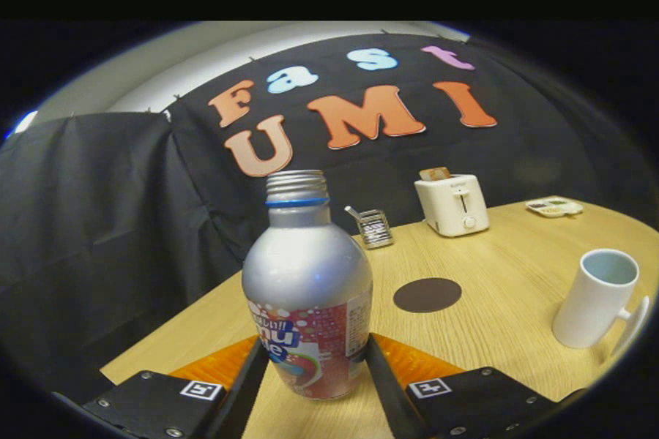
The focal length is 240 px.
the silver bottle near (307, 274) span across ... 2.4 inches
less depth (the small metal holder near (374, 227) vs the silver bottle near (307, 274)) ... The silver bottle
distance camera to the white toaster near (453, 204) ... 17.2 inches
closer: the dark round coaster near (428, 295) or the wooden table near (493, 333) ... The wooden table
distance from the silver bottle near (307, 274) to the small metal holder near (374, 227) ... 21.1 inches
